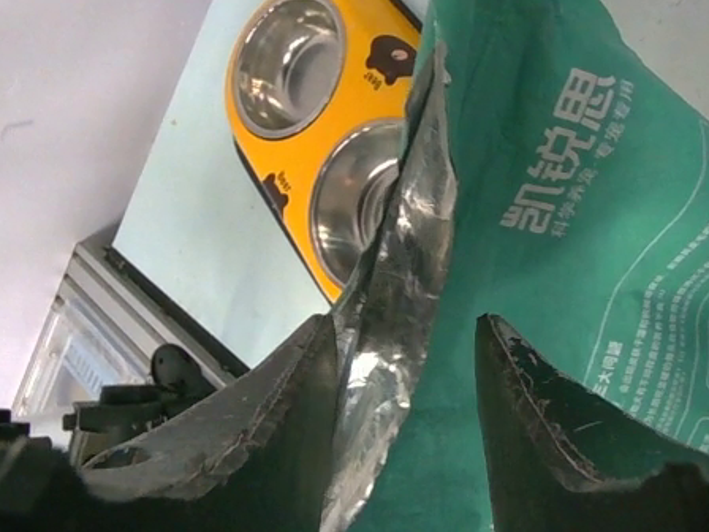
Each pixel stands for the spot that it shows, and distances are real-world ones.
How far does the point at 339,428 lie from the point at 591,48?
0.295ft

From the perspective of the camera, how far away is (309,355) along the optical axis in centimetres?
11.4

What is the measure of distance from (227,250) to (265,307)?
79 millimetres

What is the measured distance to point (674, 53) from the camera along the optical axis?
442mm

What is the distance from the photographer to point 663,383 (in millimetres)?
172

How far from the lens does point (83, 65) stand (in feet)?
2.45

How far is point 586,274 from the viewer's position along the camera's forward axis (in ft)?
0.50

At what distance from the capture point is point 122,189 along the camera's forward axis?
852mm

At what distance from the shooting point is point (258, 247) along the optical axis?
661mm

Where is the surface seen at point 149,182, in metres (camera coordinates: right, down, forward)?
(-0.227, -0.094, 0.777)

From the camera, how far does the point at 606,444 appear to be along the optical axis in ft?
0.25

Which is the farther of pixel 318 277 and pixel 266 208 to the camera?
pixel 266 208

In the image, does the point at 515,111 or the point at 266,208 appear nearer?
the point at 515,111

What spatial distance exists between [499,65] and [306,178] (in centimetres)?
45.2

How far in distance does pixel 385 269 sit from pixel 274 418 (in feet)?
0.17

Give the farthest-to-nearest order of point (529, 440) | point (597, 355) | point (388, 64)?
point (388, 64)
point (597, 355)
point (529, 440)

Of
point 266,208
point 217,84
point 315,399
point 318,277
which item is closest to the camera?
point 315,399

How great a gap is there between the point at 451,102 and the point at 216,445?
7.4cm

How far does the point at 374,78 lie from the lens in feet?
1.77

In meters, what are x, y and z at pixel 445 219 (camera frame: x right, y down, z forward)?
(0.017, -0.009, 0.126)

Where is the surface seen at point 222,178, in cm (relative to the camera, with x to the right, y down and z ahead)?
(-13.3, -9.0, 70.3)

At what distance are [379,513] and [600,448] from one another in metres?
0.09

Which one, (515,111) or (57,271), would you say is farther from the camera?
(57,271)
